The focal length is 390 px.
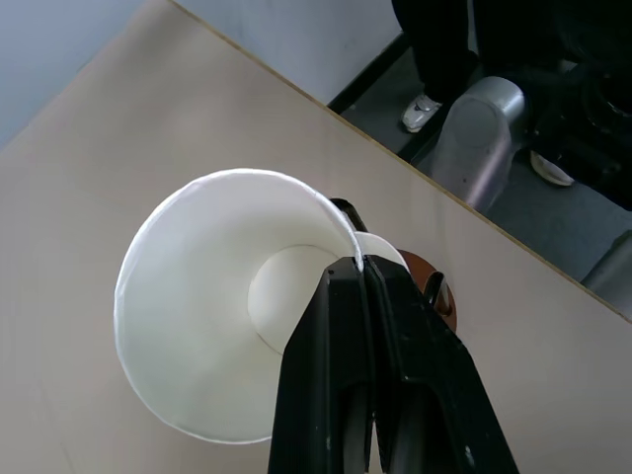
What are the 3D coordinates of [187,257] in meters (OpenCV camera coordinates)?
(-0.040, 0.005, 0.120)

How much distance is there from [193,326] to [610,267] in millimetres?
447

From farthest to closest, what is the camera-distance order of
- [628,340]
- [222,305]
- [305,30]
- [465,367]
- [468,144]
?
1. [305,30]
2. [468,144]
3. [628,340]
4. [222,305]
5. [465,367]

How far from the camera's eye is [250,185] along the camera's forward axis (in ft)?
0.339

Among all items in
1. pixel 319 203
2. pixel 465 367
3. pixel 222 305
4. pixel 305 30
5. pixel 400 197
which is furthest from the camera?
pixel 305 30

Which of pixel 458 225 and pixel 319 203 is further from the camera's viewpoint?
pixel 458 225

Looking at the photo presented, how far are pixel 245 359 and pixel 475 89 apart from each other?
0.370m

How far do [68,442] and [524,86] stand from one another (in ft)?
1.822

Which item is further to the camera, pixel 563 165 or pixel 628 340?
pixel 563 165

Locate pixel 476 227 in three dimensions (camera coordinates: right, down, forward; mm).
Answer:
(124, -9, 300)

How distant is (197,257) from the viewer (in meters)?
0.125

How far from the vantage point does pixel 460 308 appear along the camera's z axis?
0.930ft

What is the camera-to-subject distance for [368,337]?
0.217ft

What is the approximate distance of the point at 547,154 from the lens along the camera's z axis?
361mm

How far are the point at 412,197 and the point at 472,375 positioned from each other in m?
0.275

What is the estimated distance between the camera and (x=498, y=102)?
0.375 meters

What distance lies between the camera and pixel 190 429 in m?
0.102

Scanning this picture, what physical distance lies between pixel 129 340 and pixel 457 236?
256 millimetres

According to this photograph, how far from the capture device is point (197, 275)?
129 mm

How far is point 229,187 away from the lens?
10.4 cm

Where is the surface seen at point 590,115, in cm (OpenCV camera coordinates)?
(22.5, -10.3, 31.5)

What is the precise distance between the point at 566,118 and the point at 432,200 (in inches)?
5.68

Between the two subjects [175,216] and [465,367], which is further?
[175,216]
